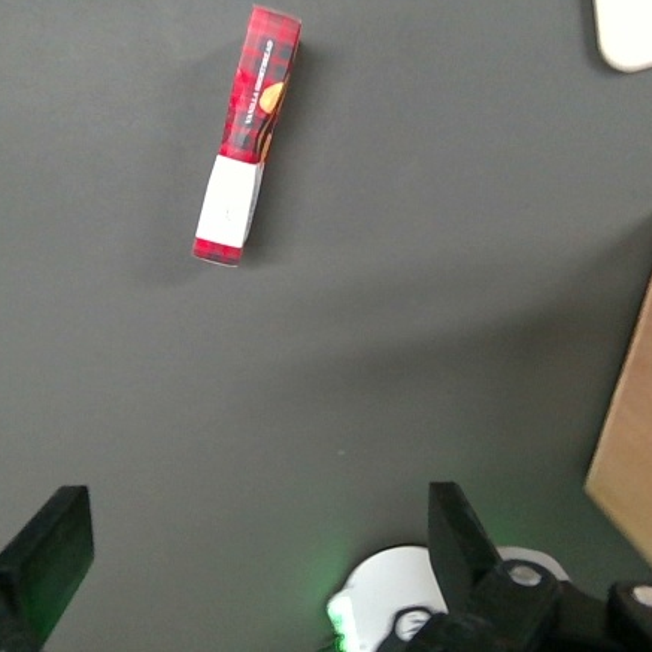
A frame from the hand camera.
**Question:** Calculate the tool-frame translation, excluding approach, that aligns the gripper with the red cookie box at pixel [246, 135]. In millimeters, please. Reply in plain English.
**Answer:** The in-plane displacement from the gripper axis to the red cookie box at pixel [246, 135] amounts to 28 mm to the left and 135 mm up.

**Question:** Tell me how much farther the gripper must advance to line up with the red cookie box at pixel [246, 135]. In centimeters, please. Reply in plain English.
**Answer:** Counting only the direction the gripper points, the red cookie box at pixel [246, 135] is ahead of the jaw tips by 34.0 cm.

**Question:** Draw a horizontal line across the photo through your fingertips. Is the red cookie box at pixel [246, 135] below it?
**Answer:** No.

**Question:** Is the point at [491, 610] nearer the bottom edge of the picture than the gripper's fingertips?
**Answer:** Yes.

